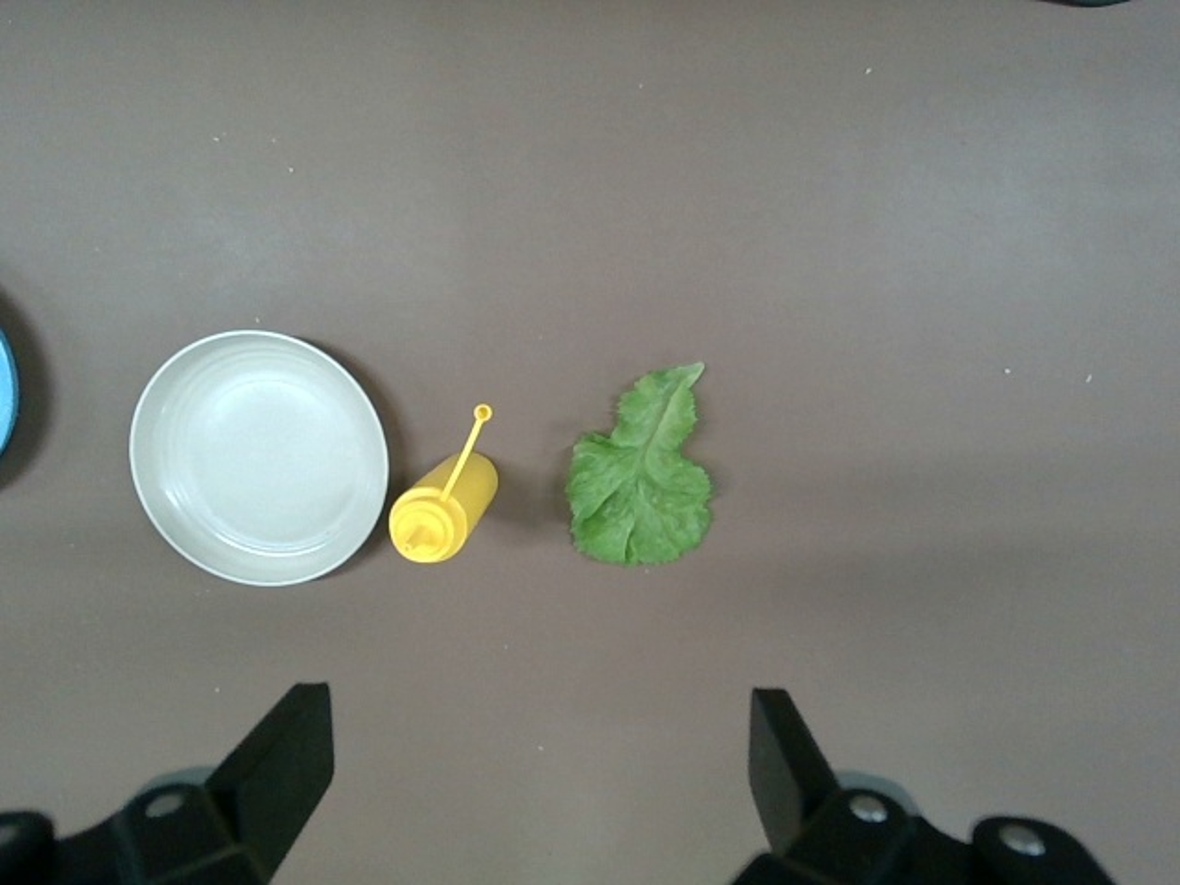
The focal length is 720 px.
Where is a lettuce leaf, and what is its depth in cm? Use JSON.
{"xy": [637, 496], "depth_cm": 55.2}
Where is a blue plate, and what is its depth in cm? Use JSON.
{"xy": [10, 395], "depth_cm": 53.6}
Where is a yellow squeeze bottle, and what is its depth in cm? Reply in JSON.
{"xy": [439, 507], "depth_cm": 41.4}
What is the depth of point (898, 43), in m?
0.512
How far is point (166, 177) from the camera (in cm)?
53.2
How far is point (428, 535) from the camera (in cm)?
41.5
